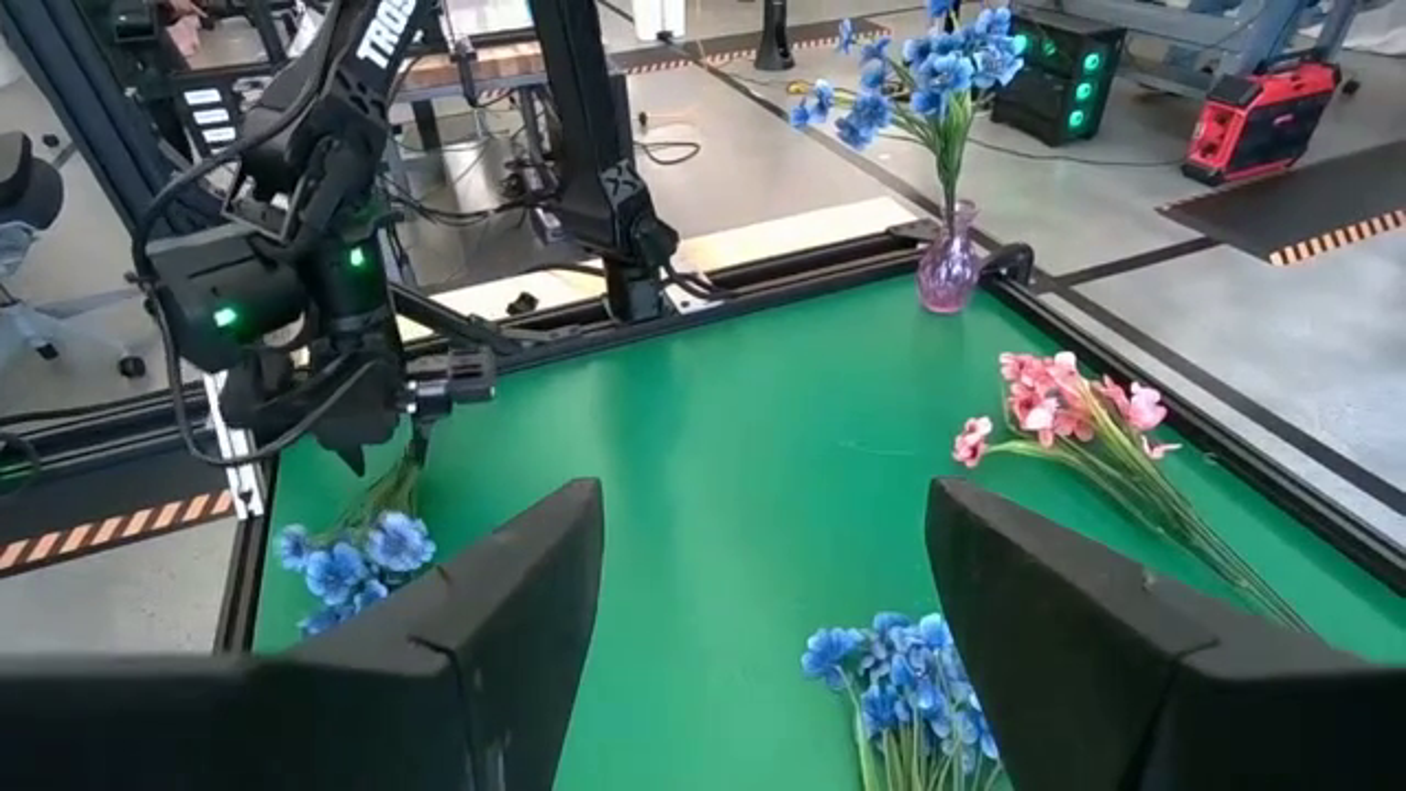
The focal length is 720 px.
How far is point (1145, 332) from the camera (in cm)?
206.6
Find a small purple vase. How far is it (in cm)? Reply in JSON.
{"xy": [950, 266], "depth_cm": 71.0}
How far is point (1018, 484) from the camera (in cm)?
55.6
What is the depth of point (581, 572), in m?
0.087
